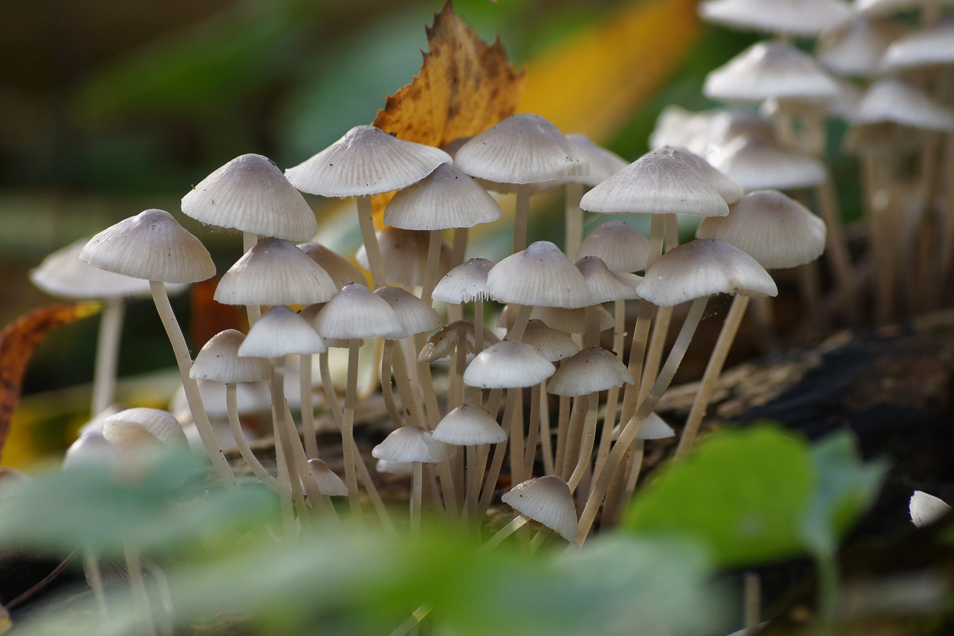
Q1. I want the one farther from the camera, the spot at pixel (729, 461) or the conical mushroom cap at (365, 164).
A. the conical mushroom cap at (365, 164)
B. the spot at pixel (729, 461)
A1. A.

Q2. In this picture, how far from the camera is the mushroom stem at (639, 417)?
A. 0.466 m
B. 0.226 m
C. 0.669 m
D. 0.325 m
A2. B.

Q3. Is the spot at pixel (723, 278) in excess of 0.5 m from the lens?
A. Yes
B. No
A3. B.

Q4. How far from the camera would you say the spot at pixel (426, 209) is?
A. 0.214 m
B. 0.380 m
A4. A.

